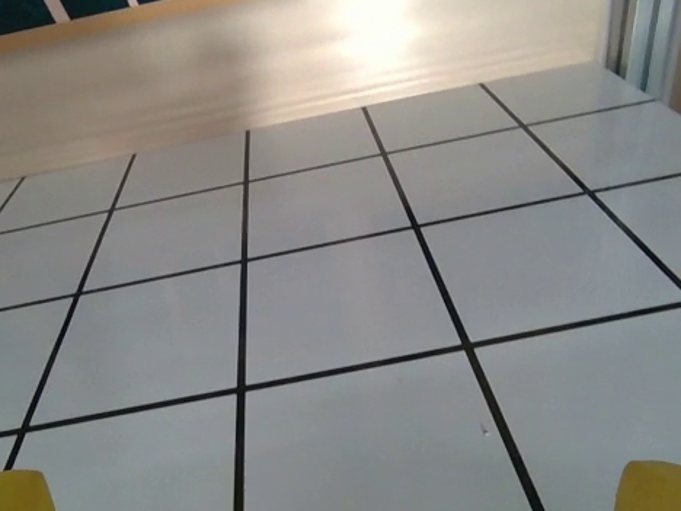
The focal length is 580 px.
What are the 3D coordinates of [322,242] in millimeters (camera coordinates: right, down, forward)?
(-11, -7, 333)

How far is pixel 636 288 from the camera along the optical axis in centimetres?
26.2

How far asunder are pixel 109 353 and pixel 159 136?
0.842 ft

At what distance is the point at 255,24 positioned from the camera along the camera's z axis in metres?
0.448

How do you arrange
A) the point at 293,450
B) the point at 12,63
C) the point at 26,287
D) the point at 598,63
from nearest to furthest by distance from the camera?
the point at 293,450, the point at 26,287, the point at 12,63, the point at 598,63

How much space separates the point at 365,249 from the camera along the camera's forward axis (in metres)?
0.321

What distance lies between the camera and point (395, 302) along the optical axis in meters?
0.280

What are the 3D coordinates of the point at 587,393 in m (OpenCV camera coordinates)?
(0.094, 0.053, 0.219)

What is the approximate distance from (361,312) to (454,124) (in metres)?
0.216

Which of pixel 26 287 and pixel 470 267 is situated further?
pixel 26 287

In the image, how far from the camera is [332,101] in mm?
488

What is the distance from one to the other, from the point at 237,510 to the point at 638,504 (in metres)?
0.149

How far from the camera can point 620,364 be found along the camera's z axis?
228 mm

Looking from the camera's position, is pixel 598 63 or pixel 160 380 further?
pixel 598 63

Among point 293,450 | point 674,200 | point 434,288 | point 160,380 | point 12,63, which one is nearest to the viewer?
point 293,450

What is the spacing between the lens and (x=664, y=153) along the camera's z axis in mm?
357

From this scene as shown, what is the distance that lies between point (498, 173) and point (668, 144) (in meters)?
0.105

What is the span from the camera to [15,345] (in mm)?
296

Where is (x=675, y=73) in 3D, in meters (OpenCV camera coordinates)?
(0.253, -0.137, 0.449)

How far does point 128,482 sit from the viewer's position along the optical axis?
215 millimetres

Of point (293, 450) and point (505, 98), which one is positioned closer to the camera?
point (293, 450)

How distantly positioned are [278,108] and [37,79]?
192 mm

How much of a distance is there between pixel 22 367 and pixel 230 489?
145mm
